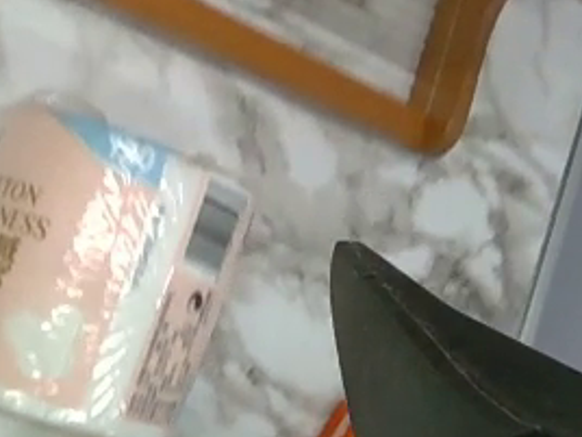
So how far away from us is the spot at pixel <148, 238> in this picture?
Answer:
It's roughly 299 mm from the lens.
Could you tell me how far apart the spot at pixel <148, 238> and the spot at pixel <431, 185> really are?
Answer:
Just about 241 mm.
What's the depth to the spot at pixel <507, 94>?
Answer:
Around 529 mm.
What depth does the camera see the spot at pixel <413, 16> at?
Answer:
Close to 490 mm.
For the log: distance between the spot at pixel <507, 94> and the spot at pixel <235, 175>?
Answer:
Best guess: 189 mm.
Which is farther away in this picture, the spot at pixel <431, 185> or the spot at pixel <79, 357>?
Answer:
The spot at pixel <431, 185> is further.
Estimate depth: the spot at pixel <235, 175>.
Answer:
The camera is 437 mm from the spot at pixel <235, 175>.
How far is the spot at pixel <3, 109> from where the picture was taken?
Answer:
I'd estimate 375 mm.
